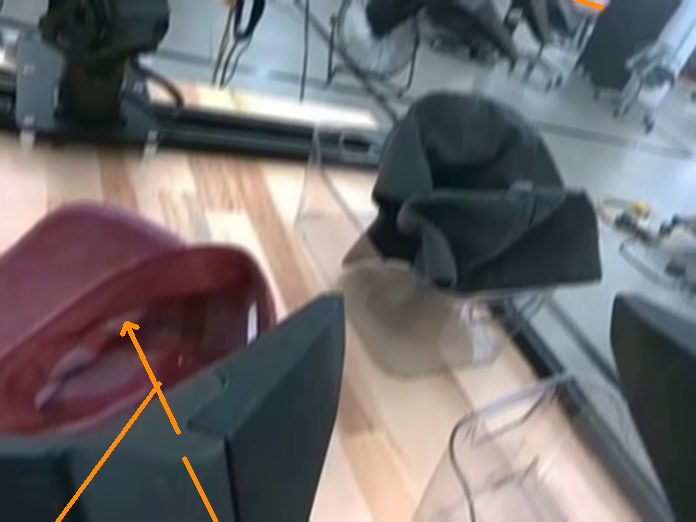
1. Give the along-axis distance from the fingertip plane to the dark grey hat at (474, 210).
306 mm
